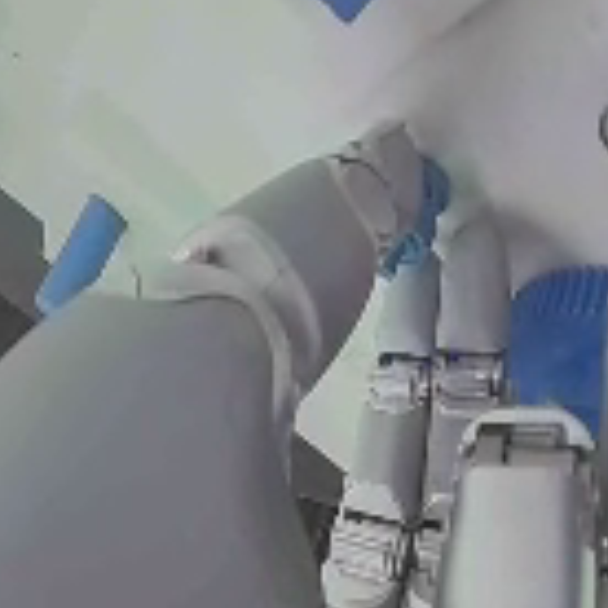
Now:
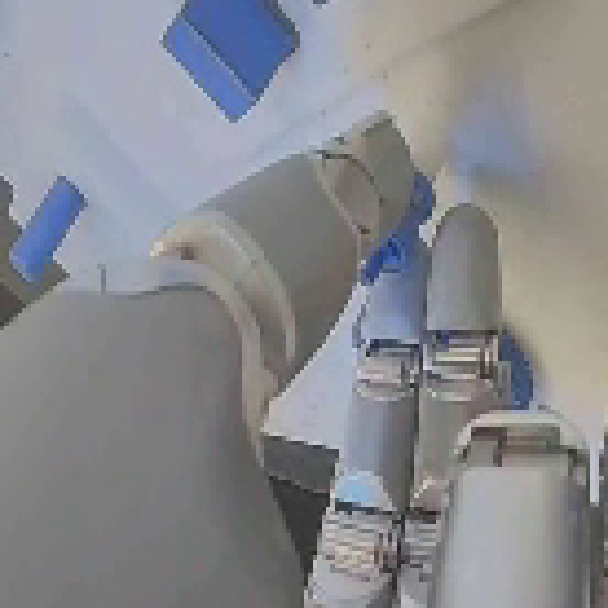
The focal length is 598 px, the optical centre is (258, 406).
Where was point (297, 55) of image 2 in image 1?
out of view
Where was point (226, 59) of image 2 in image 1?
out of view
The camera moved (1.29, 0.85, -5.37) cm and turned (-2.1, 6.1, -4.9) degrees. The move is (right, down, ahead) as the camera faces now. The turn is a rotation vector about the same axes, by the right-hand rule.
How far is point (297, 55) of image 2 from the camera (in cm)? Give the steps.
In image 1: out of view, so can't triangulate
Depth by eye ≈ 11.8 cm
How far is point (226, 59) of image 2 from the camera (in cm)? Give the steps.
In image 1: out of view, so can't triangulate
Depth by eye ≈ 10.8 cm
